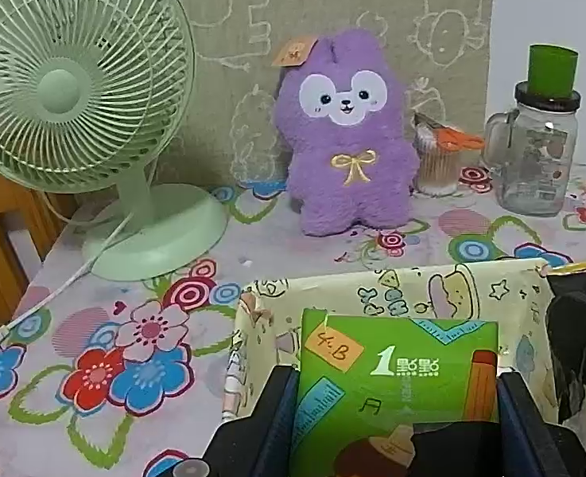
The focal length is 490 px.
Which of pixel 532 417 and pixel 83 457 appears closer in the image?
pixel 532 417

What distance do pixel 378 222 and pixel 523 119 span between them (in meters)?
0.189

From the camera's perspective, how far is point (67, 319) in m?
0.440

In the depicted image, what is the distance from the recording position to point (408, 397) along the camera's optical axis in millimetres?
104

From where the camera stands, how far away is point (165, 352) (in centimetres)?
39.4

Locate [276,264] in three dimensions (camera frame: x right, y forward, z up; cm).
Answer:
(-1.7, 47.9, -2.6)

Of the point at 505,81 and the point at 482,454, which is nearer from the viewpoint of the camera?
the point at 482,454

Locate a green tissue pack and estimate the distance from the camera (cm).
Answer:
(400, 413), 10.2 cm

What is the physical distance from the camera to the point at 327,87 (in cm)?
48.7

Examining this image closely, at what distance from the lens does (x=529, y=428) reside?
81 millimetres

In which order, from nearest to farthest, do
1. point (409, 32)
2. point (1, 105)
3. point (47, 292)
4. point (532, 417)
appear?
point (532, 417)
point (1, 105)
point (47, 292)
point (409, 32)

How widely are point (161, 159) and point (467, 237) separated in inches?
15.50

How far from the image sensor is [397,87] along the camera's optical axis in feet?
1.641

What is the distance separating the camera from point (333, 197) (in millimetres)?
487

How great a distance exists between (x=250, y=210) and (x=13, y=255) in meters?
0.408

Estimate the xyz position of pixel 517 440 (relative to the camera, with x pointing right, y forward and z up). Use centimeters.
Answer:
(4.2, 8.1, -3.9)

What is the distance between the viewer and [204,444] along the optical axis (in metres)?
0.315

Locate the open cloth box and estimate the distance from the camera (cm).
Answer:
[388, 290], 29.2 cm

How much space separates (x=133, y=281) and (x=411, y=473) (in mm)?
432
